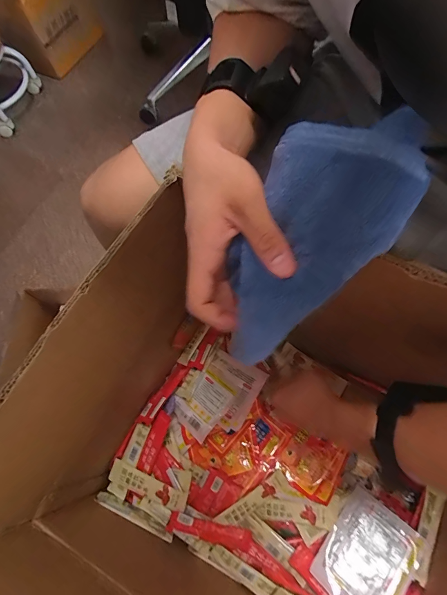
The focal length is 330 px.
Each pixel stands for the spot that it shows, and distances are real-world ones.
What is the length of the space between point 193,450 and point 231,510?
0.110 metres

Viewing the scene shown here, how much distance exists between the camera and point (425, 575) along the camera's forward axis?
0.487 meters

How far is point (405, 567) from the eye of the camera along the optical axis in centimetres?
47.3

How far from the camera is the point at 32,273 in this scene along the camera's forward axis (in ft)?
3.252

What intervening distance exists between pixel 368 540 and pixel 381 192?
1.768ft

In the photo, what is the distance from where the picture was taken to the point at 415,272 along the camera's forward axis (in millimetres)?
261

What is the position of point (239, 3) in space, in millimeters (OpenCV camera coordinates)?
(15, -271, 301)

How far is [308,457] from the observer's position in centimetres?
56.2

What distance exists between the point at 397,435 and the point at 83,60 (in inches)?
72.87

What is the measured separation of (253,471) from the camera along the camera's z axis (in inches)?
21.59

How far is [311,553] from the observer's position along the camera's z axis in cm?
49.0

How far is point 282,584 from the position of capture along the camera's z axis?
0.482m

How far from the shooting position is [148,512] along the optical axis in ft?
1.747

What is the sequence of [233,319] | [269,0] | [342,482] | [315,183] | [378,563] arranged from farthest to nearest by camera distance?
[342,482] > [378,563] > [269,0] > [233,319] > [315,183]

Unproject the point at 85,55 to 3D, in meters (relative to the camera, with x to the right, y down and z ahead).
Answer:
(-0.621, -1.092, 1.468)

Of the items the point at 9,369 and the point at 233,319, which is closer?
the point at 233,319

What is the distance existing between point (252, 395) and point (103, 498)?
0.940ft

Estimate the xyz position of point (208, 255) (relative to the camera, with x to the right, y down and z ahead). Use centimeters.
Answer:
(-1.1, -3.1, 23.6)

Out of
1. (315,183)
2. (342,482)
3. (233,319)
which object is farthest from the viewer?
(342,482)

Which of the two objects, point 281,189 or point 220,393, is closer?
point 281,189

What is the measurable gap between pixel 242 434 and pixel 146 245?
393mm

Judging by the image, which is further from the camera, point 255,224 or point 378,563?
point 378,563

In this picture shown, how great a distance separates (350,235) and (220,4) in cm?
27.6
